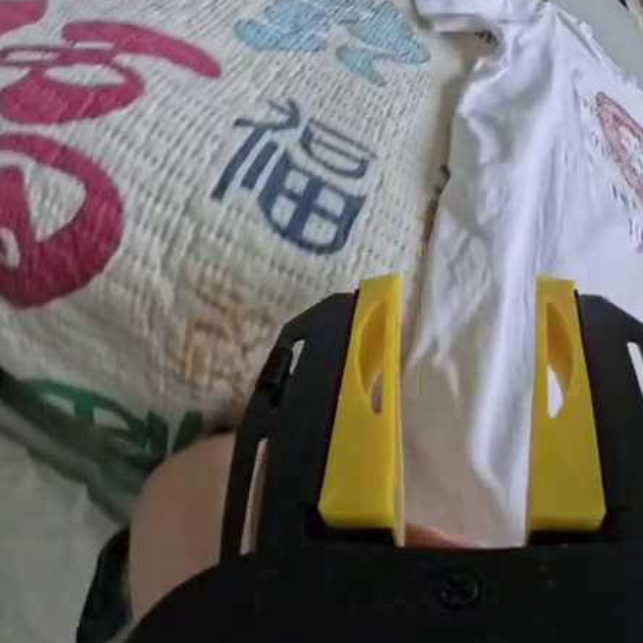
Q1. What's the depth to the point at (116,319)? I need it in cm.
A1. Estimated at 31.3 cm.

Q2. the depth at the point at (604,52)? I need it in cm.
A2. The depth is 74.8 cm.

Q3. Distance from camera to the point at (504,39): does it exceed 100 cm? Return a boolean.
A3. false

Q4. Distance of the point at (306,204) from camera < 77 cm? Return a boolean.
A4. true

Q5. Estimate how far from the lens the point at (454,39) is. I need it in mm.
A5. 521 mm from the camera.

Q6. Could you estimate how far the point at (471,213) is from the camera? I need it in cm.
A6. 37.6 cm, roughly.

